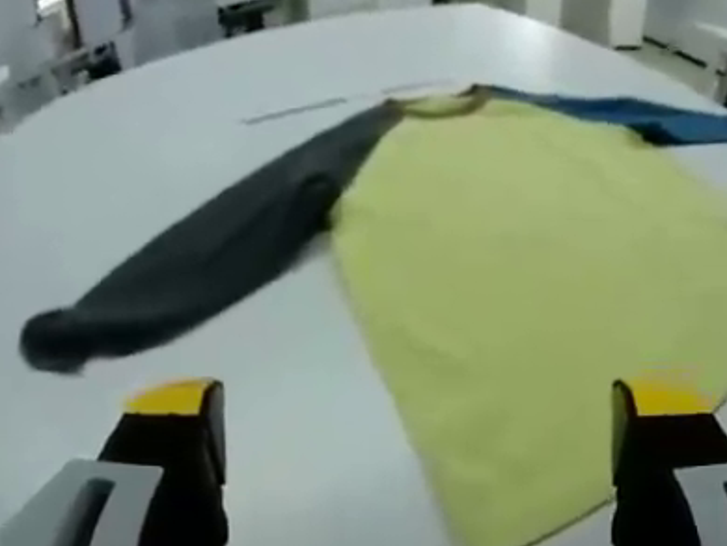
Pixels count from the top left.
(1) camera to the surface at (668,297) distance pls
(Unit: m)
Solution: Around 0.211 metres.
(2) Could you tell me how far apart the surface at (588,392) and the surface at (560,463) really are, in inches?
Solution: Somewhere around 1.7 inches.
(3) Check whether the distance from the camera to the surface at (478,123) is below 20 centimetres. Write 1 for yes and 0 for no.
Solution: 0
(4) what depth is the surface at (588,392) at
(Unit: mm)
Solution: The depth is 181 millimetres.
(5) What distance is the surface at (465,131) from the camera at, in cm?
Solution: The depth is 37.5 centimetres.
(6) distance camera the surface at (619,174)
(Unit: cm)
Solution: It's 30.5 centimetres away.
